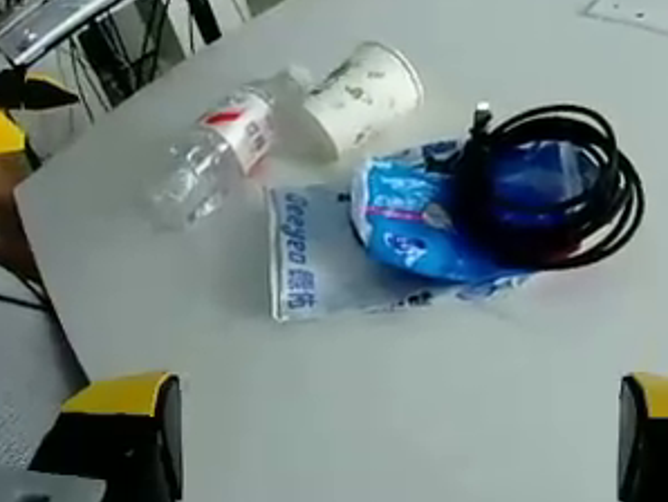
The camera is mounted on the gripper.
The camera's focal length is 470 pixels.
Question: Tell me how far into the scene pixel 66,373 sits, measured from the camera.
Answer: 30.4 cm

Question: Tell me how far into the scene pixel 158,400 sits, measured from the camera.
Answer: 10.1 cm

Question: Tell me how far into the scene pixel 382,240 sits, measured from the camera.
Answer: 23.4 cm

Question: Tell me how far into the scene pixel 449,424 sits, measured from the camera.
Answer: 20.8 cm

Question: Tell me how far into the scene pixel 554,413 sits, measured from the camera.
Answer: 19.4 cm

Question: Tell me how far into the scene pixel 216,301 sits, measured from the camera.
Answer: 29.6 cm

